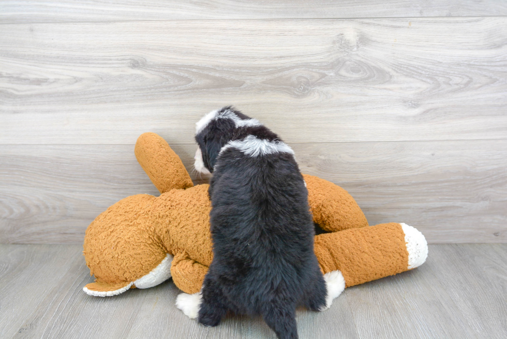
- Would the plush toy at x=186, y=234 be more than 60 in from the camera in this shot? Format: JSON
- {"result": false}
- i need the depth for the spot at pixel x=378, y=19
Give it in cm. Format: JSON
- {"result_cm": 73.9}
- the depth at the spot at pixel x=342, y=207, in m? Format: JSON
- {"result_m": 0.739}
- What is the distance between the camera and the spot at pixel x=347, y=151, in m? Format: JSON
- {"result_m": 0.793}
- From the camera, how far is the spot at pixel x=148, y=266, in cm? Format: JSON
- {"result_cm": 70.3}
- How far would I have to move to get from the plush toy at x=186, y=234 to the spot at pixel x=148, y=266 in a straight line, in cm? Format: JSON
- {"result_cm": 8.0}
